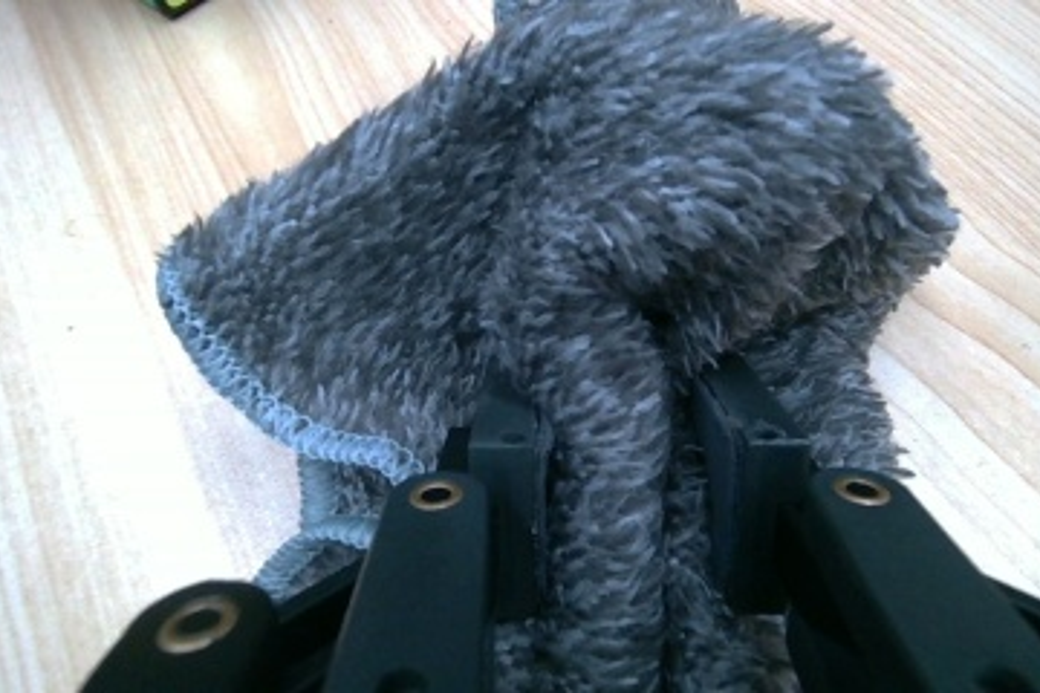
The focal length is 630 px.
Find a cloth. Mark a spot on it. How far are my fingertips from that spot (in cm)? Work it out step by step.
Where the fingertips would meet: pixel (606, 382), depth: about 11.2 cm
Cloth: pixel (596, 218), depth: about 7.6 cm
Forward = object depth - fingertip depth = 7.6 - 11.2 = -3.6 cm
Right of the fingertips: about -0.4 cm
Down from the fingertips: about -2.2 cm
Straight-line distance = sqrt(forward^2 + right^2 + down^2) = sqrt((-3.6)^2 + (-0.4)^2 + (-2.2)^2) = 4.2 cm
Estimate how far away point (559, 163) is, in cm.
7.9
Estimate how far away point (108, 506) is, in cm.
11.8
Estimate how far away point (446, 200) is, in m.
0.082
